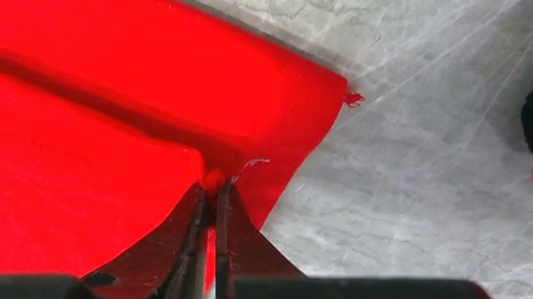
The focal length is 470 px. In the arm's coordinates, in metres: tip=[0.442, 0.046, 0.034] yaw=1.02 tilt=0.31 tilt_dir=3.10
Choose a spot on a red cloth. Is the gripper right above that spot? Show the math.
Red cloth: pixel (38, 102)
Where the gripper would land: (221, 166)
Error right in the picture ≈ -0.062 m
Error up in the picture ≈ 0.021 m
Picture right, in the arm's axes = (cos(yaw), sin(yaw)) = (cos(1.02), sin(1.02)) = (0.523, 0.852)
Picture up, in the arm's axes = (-sin(yaw), cos(yaw)) = (-0.852, 0.523)
Move = error right × picture right + error up × picture up = -0.062 × (0.523, 0.852) + 0.021 × (-0.852, 0.523) = (-0.050, -0.042) m
Goal = tip + move = (0.442, 0.046) + (-0.050, -0.042) = (0.392, 0.004) m
Length of the move = √((-0.050)² + (-0.042)²) = 0.065 m
Lined up (within 0.02 m)? 0.065 ≥ 0.02, so no
